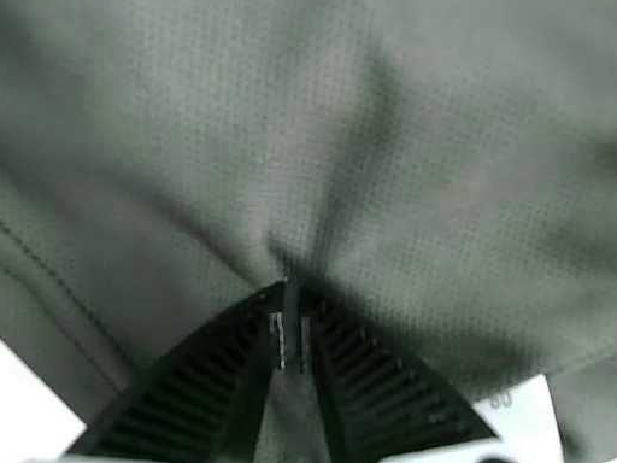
Prompt: Pixel column 472, row 381 is how far from the camera?
Response: The depth is 12.4 centimeters.

Prompt: Determine whether pixel column 538, row 35 is positioned at a distance of less than 6.1 centimeters from the camera. Reply YES or NO.
Response: NO.

Prompt: How far off is pixel column 330, row 58 from pixel column 472, row 381?
Response: My estimate is 7.7 centimeters.

Prompt: Find the depth of pixel column 350, row 72.
Response: About 10.5 centimeters from the camera.

Prompt: Tell me the distance from the viewpoint to pixel column 588, row 457.
Response: Maybe 12.9 centimeters.

Prompt: Which is the more faraway one, pixel column 295, row 411 or pixel column 330, row 58?
Response: Pixel column 295, row 411 is the farther one.

